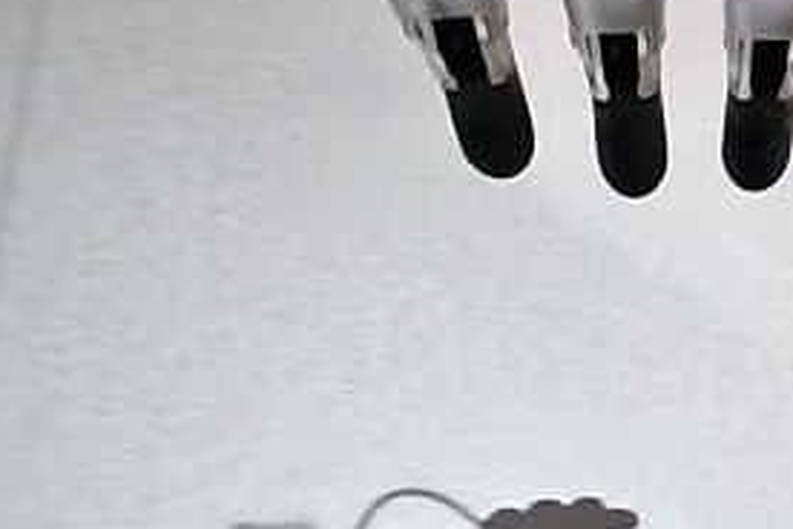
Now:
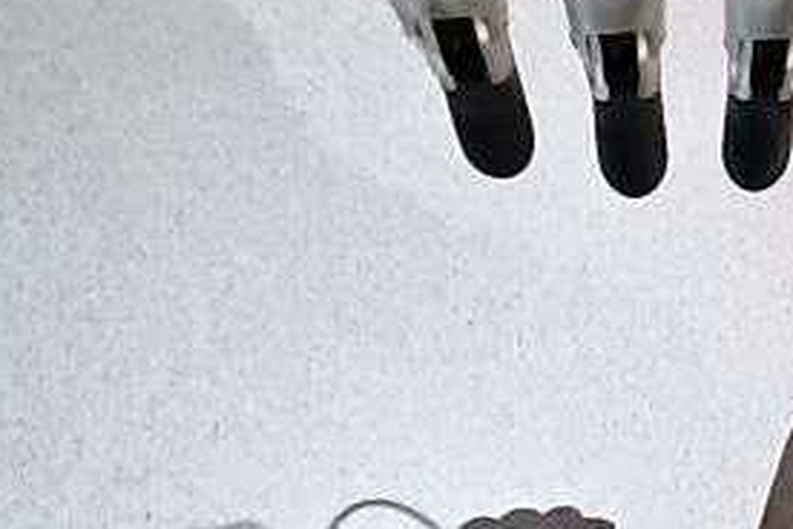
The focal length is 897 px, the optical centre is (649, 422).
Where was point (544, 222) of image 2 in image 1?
[709, 291]
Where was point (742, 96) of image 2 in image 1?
on the gripper
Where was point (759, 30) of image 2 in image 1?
on the gripper
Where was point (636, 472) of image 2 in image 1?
out of view
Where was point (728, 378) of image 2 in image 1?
out of view
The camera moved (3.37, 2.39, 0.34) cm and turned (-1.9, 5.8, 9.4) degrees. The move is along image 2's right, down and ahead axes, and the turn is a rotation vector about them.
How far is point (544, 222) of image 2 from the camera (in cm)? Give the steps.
Match in image 1: (709, 291)
Lens distortion: small
Without the rotation = (709, 291) rotated by (1.9, -5.8, -9.4) degrees = (594, 260)
Disparity in x = 594 − 544 = 50 px
Pixels from centre = 594 − 649 = -55 px
Depth = (focal length × move right − pixels from centre × move ahead) ÷ disparity = (897 × 3.37 − (-55) × 0.34) ÷ 50 = (3022.89 − (-18.7)) ÷ 50 = 3041.59 ÷ 50 = 60.8 cm
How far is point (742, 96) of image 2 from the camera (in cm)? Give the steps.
Match in image 1: it moves with the camera, so can't triangulate
Estimated depth ≈ 18.6 cm
